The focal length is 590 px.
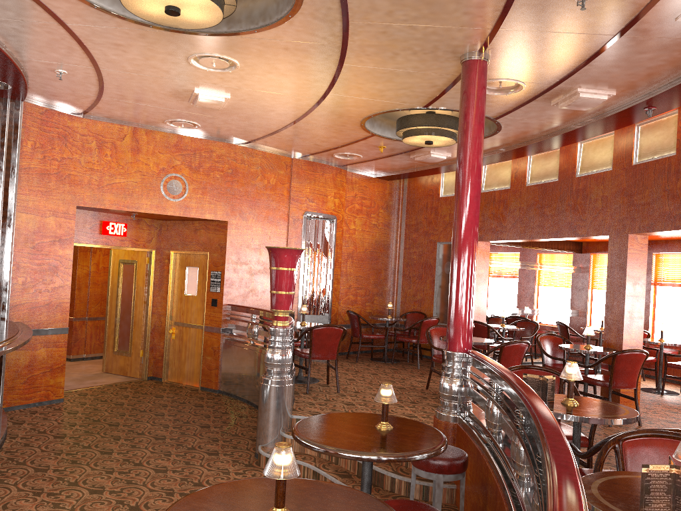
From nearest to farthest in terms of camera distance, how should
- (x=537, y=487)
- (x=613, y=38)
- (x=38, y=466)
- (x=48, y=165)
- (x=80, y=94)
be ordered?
1. (x=537, y=487)
2. (x=613, y=38)
3. (x=38, y=466)
4. (x=80, y=94)
5. (x=48, y=165)

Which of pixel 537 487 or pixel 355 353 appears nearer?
pixel 537 487

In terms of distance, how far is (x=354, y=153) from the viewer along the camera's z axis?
8.81 m

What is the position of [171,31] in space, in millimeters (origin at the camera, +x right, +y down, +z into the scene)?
(-1305, -1795, 4563)

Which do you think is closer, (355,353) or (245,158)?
(245,158)

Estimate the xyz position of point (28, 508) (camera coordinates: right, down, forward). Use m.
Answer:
(-2.23, 1.75, 4.22)

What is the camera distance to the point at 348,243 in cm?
1018

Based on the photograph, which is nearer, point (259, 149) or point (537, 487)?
point (537, 487)

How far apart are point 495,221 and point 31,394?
6.82m

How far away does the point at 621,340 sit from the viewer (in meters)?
6.75

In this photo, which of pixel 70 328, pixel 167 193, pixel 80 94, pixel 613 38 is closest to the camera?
pixel 613 38

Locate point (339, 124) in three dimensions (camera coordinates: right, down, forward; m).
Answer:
(-0.01, -1.69, 7.13)

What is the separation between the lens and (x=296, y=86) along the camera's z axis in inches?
227

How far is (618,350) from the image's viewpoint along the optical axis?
6663 millimetres

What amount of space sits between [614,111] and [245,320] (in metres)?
5.15

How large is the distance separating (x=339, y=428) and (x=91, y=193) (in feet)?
18.3

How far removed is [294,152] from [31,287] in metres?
4.11

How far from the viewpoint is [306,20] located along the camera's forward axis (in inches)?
167

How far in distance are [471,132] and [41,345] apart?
559cm

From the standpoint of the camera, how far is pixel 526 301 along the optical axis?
10293 mm

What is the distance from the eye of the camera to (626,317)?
6.73 metres

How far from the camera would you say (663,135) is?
20.9ft

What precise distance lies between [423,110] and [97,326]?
7.05 meters
